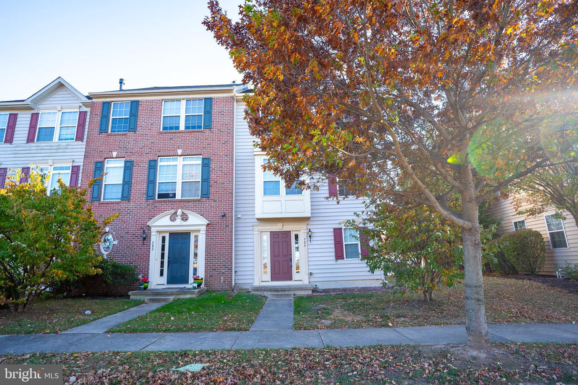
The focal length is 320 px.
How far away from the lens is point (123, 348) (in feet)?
17.6

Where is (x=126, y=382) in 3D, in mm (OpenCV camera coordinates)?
(-1970, 2304, 3900)

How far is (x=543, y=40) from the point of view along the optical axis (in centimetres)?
520

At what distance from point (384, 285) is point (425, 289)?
3.33ft

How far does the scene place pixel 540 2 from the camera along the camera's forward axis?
458 cm

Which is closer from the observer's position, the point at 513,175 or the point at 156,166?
the point at 513,175

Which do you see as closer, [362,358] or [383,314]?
[362,358]

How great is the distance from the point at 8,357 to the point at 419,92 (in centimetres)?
863

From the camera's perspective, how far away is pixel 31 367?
4504 mm

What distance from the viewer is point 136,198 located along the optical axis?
1307 centimetres

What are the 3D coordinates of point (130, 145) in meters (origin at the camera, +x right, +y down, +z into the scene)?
(-6.71, -1.98, 13.56)

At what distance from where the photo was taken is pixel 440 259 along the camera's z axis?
7.81 m

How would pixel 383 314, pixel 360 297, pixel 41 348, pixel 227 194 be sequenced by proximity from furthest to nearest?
pixel 227 194, pixel 360 297, pixel 383 314, pixel 41 348

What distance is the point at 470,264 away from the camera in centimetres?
496

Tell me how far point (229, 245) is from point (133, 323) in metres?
5.60

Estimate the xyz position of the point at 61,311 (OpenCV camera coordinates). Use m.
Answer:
(-6.24, 3.26, 8.80)

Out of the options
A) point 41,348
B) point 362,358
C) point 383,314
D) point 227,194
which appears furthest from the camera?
point 227,194

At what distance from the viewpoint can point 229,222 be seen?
1288 cm

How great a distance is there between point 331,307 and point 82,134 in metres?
12.8

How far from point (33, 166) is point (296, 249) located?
1201 centimetres

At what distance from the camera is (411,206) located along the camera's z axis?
6266mm

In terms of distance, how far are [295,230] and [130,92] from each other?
9.19 metres

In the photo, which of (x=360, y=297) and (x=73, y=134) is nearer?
(x=360, y=297)
